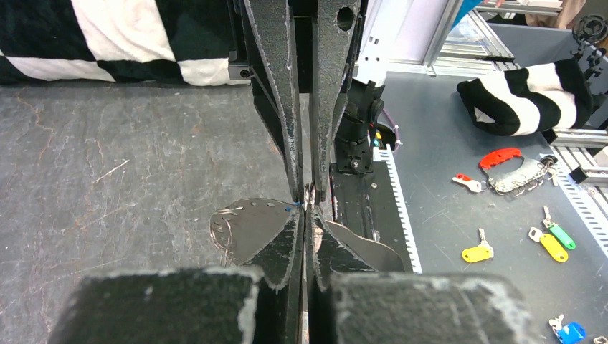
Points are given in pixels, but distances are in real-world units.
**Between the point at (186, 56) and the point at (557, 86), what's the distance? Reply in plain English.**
I'd say 822mm.

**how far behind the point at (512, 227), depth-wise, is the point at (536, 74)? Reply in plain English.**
173mm, approximately.

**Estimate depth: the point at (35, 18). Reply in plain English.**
About 527mm from the camera.

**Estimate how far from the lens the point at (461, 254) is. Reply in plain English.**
501mm, roughly.

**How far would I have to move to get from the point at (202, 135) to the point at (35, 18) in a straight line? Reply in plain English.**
That's roughly 331mm.

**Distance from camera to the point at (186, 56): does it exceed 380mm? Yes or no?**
yes

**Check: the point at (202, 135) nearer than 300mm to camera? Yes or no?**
no

